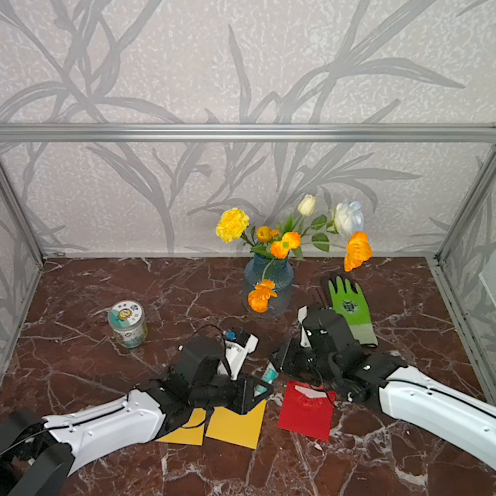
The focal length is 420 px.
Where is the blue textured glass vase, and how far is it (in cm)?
(279, 271), 101.4 cm
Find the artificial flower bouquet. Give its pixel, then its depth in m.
(346, 228), 0.832 m
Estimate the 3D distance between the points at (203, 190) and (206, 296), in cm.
27.9
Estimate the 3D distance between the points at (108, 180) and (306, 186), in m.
0.509
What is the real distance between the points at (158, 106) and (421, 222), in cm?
78.1
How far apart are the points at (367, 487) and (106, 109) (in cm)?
96.3
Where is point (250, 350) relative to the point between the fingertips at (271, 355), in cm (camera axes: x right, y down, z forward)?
-4.8, -2.1, -7.6
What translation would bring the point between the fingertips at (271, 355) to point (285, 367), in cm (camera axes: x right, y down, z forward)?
1.2, 0.4, -10.8
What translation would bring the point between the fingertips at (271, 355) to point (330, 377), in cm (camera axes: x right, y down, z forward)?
7.3, 0.9, -17.7
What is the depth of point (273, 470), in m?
0.854
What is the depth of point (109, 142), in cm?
100.2
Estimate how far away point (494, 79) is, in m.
0.893
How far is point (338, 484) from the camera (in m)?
0.837
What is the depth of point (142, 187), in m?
1.094
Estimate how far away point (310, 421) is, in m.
0.924
